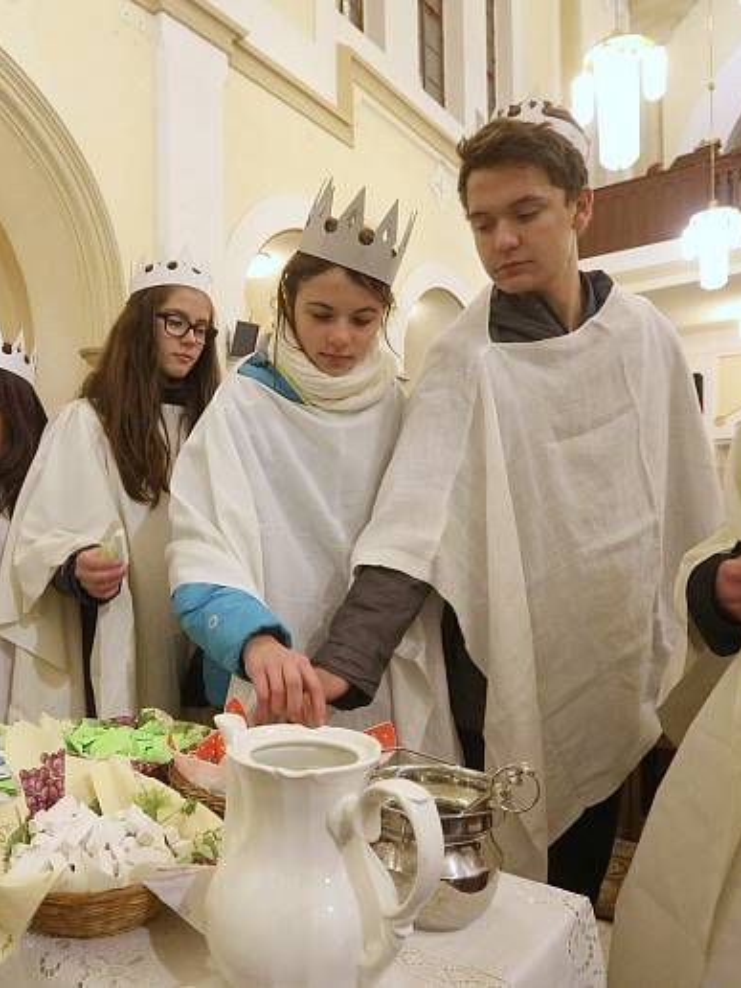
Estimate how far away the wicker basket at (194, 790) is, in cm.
121.0
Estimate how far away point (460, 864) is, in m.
0.942
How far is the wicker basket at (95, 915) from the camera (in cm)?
94.1
